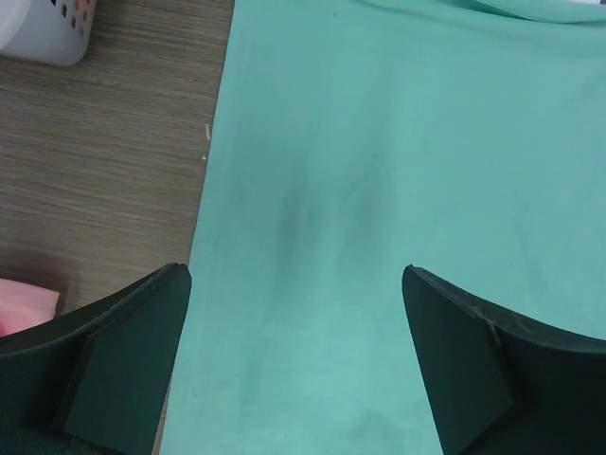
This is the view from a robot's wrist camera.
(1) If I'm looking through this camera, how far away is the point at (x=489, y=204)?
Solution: 26 cm
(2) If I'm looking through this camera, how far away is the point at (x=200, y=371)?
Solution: 26 cm
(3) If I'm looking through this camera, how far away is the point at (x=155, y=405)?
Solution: 12 cm
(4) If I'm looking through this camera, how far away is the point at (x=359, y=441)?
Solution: 26 cm
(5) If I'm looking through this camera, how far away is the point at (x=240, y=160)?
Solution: 25 cm
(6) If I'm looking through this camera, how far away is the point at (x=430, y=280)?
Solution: 12 cm
